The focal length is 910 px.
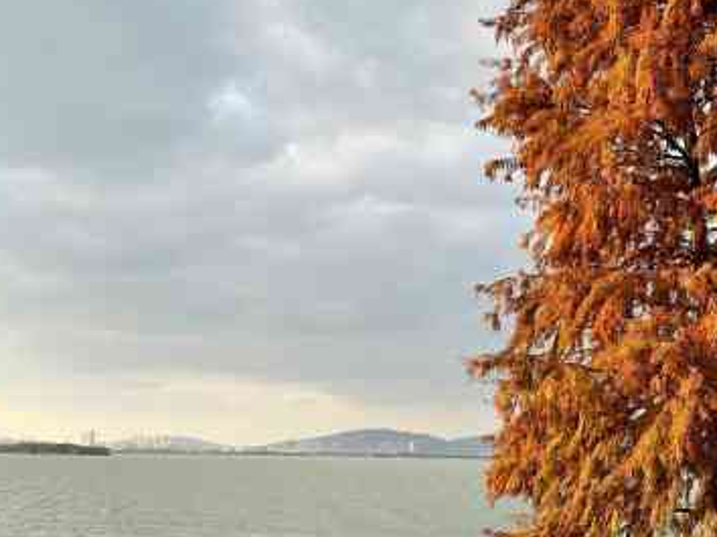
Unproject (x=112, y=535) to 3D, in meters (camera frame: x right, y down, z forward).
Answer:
(-17.34, 18.85, 65.72)

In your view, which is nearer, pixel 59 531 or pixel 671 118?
pixel 671 118

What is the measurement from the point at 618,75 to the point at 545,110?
151 centimetres

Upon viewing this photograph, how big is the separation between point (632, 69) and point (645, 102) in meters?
0.62

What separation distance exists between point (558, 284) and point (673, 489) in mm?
3033

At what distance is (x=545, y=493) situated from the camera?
12.4 m

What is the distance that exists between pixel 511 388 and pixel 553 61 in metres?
4.86

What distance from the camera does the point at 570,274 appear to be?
12.4 metres

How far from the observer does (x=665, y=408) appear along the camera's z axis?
425 inches

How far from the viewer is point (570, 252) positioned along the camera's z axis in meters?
13.1

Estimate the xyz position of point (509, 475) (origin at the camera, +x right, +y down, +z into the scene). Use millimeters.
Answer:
(2115, 2873, 12704)

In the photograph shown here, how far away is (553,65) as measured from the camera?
1337 centimetres

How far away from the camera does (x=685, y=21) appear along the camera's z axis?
472 inches

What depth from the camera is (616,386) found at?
11.6 meters

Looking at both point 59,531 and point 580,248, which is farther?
point 59,531

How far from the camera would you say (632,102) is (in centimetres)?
1205

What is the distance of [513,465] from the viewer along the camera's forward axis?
41.5ft

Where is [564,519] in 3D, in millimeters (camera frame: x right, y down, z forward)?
(2696, 3274, 11900)

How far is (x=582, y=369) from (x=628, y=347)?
684mm

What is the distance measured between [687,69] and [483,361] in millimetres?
4836
